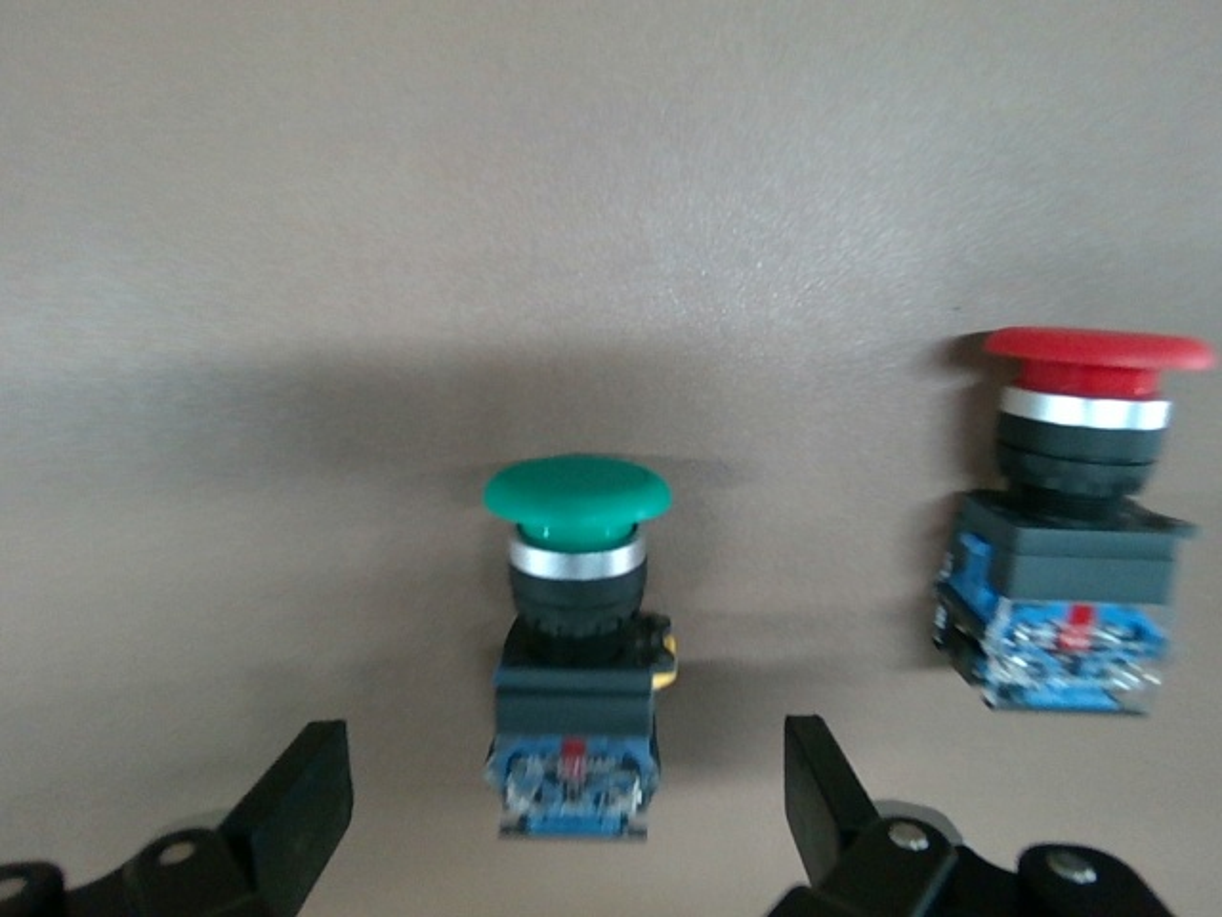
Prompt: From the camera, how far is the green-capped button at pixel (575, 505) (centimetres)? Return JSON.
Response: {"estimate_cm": 14.2}

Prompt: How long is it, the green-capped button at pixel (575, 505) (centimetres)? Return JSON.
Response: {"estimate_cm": 3.6}

